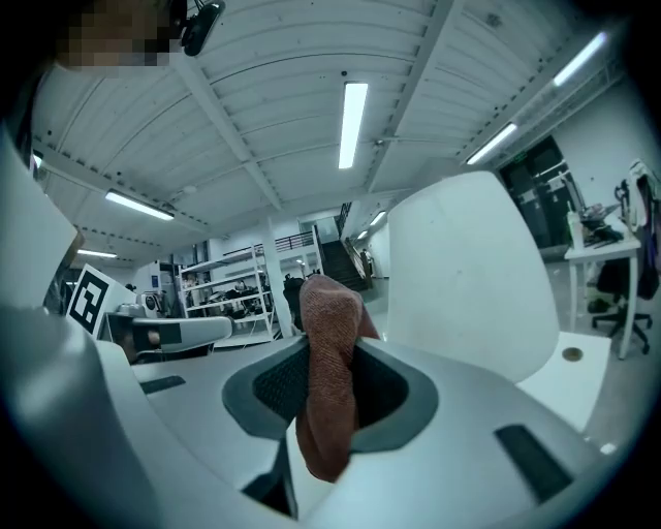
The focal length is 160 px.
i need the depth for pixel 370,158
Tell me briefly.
The z-distance from the camera to pixel 370,158 is 2.47 metres.

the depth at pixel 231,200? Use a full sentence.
Relative to the camera, pixel 231,200 sits at a depth of 2.66 metres.

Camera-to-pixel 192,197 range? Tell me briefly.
From the lens, pixel 192,197 is about 2.10 metres away.

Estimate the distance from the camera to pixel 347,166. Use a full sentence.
The estimated depth of pixel 347,166 from the camera is 1.99 metres.

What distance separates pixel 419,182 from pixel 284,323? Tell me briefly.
From pixel 419,182 to pixel 284,323 it is 4.30 metres.

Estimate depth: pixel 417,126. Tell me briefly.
The distance from the camera to pixel 417,126 is 1.77 metres.

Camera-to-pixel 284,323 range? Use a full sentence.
The distance between the camera and pixel 284,323 comes out to 2.95 metres.

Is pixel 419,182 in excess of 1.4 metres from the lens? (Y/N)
Y

